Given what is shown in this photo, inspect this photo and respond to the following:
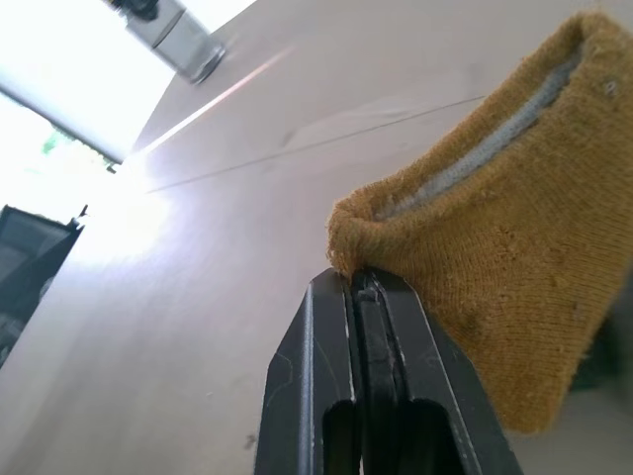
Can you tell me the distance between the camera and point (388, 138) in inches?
10.16

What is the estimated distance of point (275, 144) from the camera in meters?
0.35

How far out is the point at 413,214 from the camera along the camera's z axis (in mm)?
91

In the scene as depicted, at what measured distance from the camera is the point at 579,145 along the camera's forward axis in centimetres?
8.2

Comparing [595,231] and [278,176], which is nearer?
[595,231]

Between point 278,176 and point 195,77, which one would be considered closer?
point 278,176

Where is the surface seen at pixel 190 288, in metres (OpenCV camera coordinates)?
(-0.102, 0.043, 0.330)

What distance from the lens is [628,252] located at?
0.269 feet

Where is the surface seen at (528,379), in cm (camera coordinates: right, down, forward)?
(4.9, 3.2, 8.8)

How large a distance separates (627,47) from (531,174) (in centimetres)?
2.9

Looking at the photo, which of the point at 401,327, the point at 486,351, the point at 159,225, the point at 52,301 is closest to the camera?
the point at 401,327

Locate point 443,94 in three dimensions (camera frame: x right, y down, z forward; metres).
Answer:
(0.083, -0.090, 0.244)

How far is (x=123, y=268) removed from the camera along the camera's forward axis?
456mm

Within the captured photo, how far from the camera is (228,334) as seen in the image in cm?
26.3

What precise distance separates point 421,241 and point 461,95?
179mm

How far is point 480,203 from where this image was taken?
0.293ft

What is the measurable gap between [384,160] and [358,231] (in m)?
0.17

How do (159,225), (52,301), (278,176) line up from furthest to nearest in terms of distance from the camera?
(52,301), (159,225), (278,176)

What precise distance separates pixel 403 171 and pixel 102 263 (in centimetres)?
52.1

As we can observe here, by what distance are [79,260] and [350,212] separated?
2.044 feet

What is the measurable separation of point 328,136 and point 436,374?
0.27 meters

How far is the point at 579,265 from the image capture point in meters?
0.09

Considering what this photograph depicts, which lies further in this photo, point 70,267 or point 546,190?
point 70,267
